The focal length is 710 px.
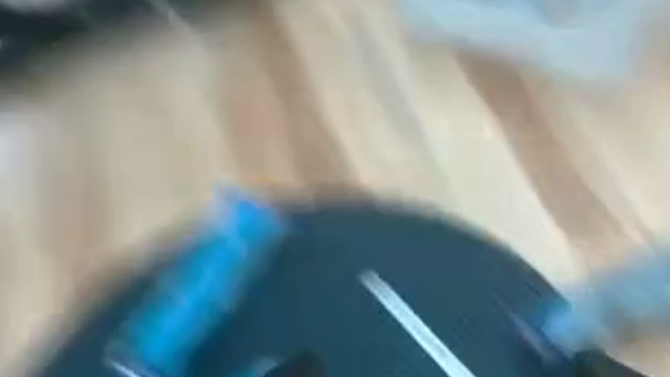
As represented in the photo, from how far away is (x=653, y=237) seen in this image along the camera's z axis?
0.365 metres

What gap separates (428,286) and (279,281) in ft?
0.303

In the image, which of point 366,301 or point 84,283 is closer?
point 366,301

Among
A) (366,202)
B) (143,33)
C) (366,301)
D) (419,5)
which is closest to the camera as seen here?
(366,301)

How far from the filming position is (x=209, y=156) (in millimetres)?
514

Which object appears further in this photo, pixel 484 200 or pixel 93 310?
pixel 93 310

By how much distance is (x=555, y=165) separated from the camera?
1.359ft

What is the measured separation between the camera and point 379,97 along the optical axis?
19.48 inches

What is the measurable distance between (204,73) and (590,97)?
11.55 inches

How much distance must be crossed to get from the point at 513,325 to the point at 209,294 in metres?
0.178

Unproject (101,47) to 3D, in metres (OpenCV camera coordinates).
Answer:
(-0.200, -0.120, 0.640)

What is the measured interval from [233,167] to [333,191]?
8.3 cm

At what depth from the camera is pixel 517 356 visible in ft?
1.147

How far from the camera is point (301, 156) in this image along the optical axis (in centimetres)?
48.4

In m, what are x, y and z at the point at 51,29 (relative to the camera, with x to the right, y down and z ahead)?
(-0.240, -0.133, 0.636)

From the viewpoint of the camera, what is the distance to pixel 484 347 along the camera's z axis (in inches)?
14.09

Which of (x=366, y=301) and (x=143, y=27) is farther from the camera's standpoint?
(x=143, y=27)

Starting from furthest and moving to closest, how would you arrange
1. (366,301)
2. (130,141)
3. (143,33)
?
(143,33) > (130,141) > (366,301)

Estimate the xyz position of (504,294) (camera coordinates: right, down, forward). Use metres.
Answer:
(0.091, 0.057, 0.373)

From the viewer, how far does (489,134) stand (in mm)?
444

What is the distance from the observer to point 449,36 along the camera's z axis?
49.4 cm

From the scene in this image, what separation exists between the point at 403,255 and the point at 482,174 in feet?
0.232

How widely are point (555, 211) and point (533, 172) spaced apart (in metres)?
0.032
